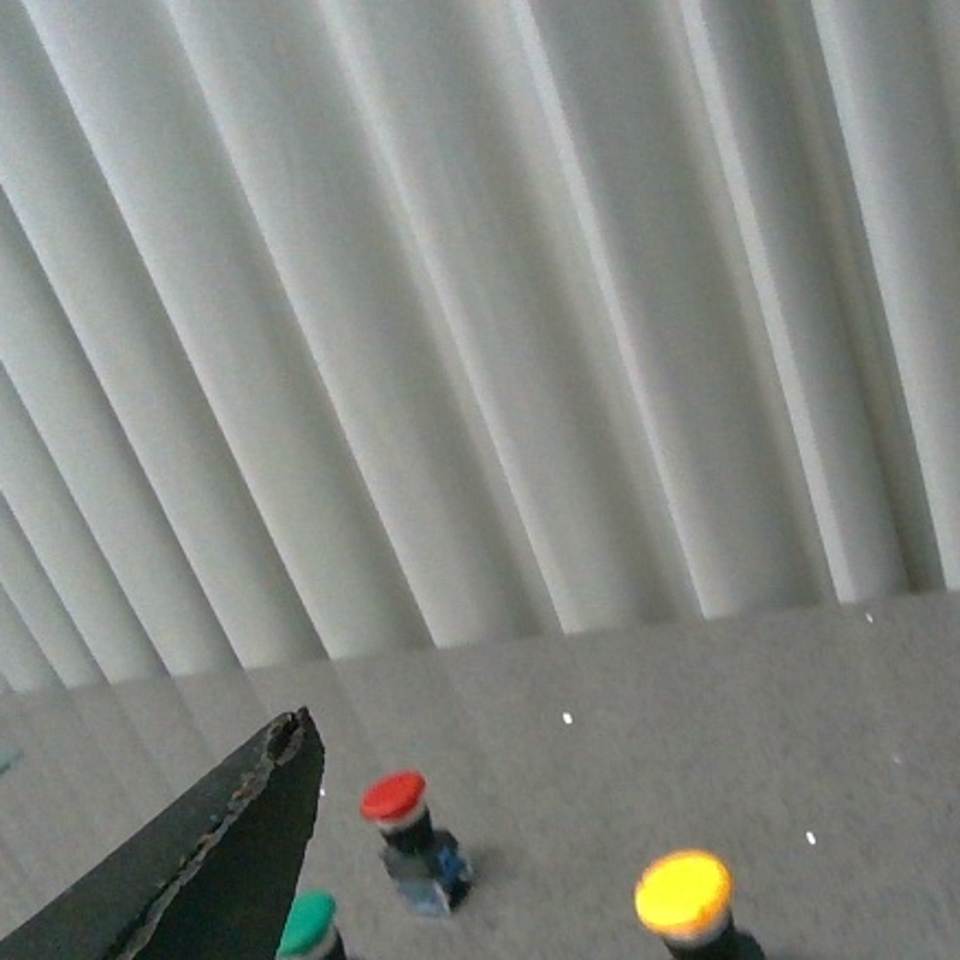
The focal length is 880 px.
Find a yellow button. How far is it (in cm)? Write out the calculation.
Pixel: (684, 888)
Edge pixels: (636, 895), (730, 895)
Span in pixels = 730 - 636 = 94 px
True span ≈ 3.6 cm
Depth = focal length · true span / span in pixels = 880 · 3.6 / 94 = 33.7 cm
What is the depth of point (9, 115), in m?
0.744
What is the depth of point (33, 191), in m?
0.766
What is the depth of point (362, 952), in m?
0.470
